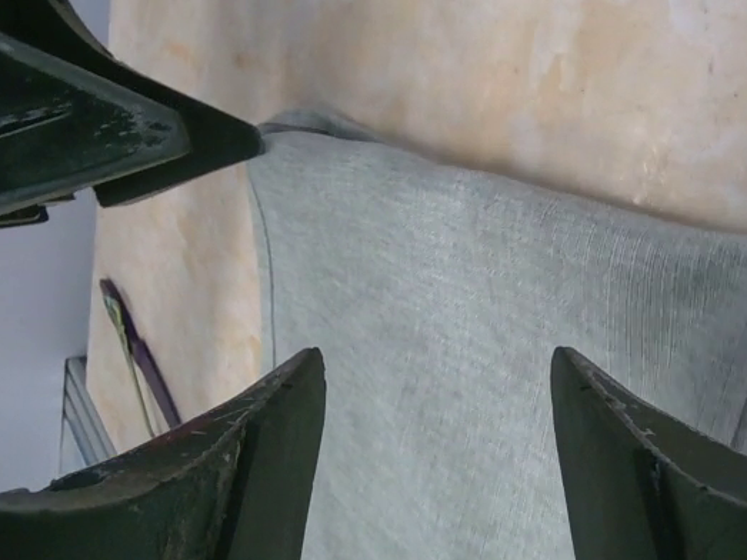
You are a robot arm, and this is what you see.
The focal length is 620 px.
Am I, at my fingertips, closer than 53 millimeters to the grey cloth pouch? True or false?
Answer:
False
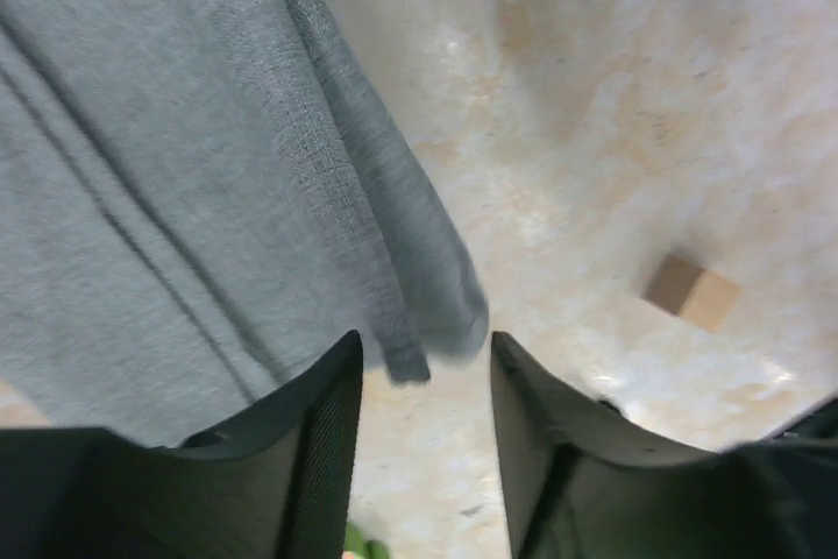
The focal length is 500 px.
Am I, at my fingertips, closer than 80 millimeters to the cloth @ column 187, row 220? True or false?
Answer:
False
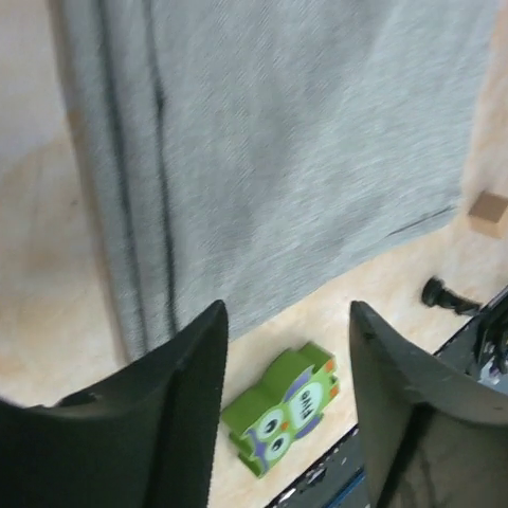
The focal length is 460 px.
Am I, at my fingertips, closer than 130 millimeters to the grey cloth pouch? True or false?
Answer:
True
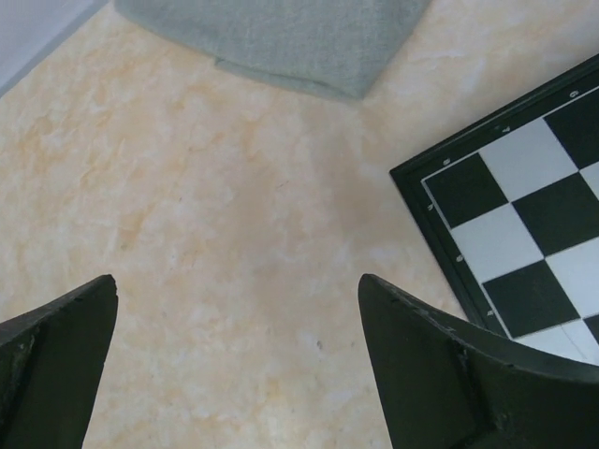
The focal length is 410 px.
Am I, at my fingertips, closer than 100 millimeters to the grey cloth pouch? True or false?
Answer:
False
